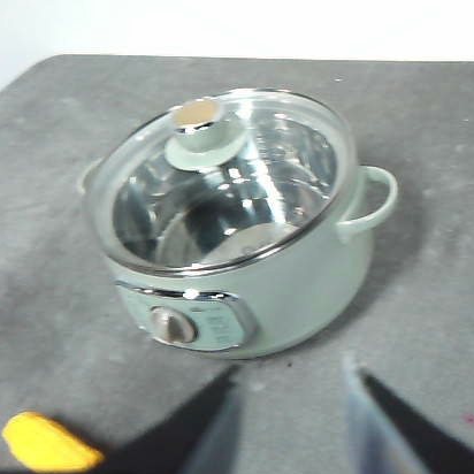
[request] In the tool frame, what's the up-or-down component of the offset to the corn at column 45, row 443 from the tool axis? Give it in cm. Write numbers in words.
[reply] Twenty-one centimetres down
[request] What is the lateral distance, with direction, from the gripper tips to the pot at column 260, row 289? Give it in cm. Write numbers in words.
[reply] Three centimetres to the left
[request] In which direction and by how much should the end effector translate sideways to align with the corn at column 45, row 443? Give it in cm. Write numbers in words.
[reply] Twenty-one centimetres to the left
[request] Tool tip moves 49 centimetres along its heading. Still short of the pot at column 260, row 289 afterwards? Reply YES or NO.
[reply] NO
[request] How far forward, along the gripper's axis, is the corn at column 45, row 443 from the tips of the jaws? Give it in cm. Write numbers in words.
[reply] Twenty-four centimetres
